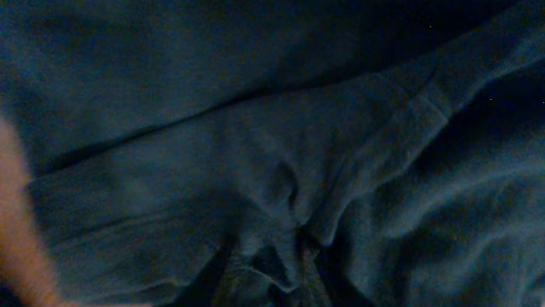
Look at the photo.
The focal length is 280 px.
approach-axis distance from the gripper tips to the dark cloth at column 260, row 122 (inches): 0.8
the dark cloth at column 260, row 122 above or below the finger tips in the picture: above
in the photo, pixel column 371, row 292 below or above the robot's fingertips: below
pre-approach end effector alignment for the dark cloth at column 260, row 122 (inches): left 0.1; up 1.6
